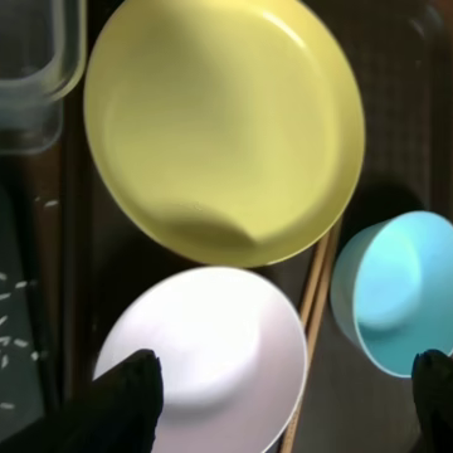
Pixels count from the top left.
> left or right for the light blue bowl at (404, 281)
Should be right.
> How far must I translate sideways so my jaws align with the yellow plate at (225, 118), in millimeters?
For the yellow plate at (225, 118): 40 mm to the left.
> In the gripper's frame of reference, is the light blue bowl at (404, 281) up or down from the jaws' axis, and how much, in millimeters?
The TCP, moving up or down in the gripper frame to center on the light blue bowl at (404, 281), needs to go 124 mm down.
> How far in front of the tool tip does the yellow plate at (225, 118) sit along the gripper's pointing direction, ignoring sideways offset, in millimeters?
About 205 mm.
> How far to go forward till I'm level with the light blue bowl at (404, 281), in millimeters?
Estimated 225 mm.
